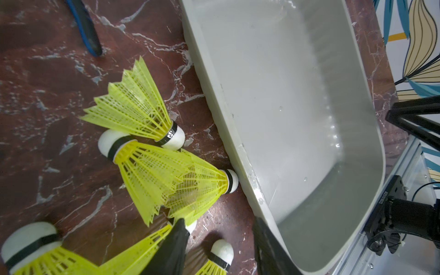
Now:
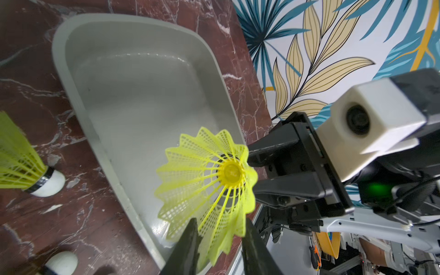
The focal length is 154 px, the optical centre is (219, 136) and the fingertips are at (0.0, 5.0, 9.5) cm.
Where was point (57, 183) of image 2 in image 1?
[180, 139]
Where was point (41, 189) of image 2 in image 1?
[170, 142]
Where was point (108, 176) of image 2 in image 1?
[230, 134]
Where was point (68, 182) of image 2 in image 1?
[185, 140]
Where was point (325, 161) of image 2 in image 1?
out of view
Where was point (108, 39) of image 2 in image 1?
out of view
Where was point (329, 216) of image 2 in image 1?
out of view
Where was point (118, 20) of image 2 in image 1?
out of view
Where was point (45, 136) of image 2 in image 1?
[166, 92]
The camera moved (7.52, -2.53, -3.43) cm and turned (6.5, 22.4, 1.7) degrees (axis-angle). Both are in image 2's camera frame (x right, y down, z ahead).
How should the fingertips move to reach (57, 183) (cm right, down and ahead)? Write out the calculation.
Same point in image 1: (180, 139)
Lens distortion: small
Corrected for the turn = (180, 139) rotated by (-6.5, -22.4, -1.7) degrees = (104, 162)
Disparity in x = 104 - 57 = 47 px
Pixels from centre = 104 - 219 = -115 px
Depth = (focal length · move right - pixels from centre · move ahead) / disparity = (154 · 7.52 - (-115) · (-3.43)) / 47 = (1158.08 - 394.45) / 47 = 763.63 / 47 = 16.2 cm
Right of the camera ≈ -17.0 cm
Down from the camera ≈ 4.7 cm
From the fingertips = (right, down, depth) - fingertips = (-17.0, 4.7, 16.2) - (0.0, 5.0, 9.5) = (-17.0, -0.3, 6.7) cm
Between the fingers? no
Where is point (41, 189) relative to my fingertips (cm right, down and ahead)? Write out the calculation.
Same point in image 1: (170, 142)
Lens distortion: small
Corrected for the turn = (170, 142) rotated by (-6.5, -22.4, -1.7) degrees = (89, 166)
Disparity in x = 89 - 41 = 48 px
Pixels from centre = 89 - 219 = -130 px
Depth = (focal length · move right - pixels from centre · move ahead) / disparity = (154 · 7.52 - (-130) · (-3.43)) / 48 = (1158.08 - 445.9) / 48 = 712.18 / 48 = 14.8 cm
Right of the camera ≈ -17.2 cm
Down from the camera ≈ 4.7 cm
From the fingertips = (right, down, depth) - fingertips = (-17.2, 4.7, 14.8) - (0.0, 5.0, 9.5) = (-17.2, -0.3, 5.3) cm
Between the fingers? no
